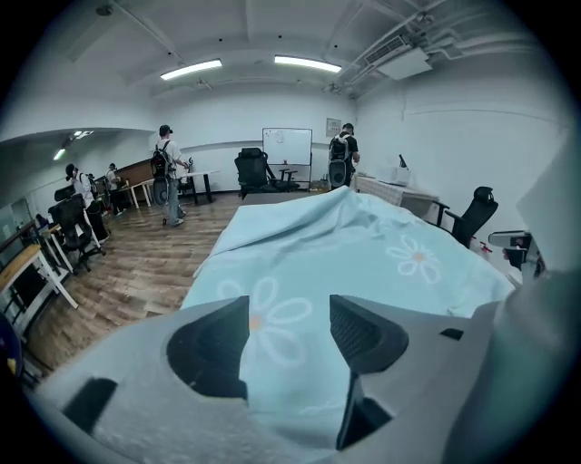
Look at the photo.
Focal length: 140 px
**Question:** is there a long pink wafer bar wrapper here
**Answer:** no

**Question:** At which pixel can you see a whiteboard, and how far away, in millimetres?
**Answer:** (x=287, y=146), 3001 millimeters

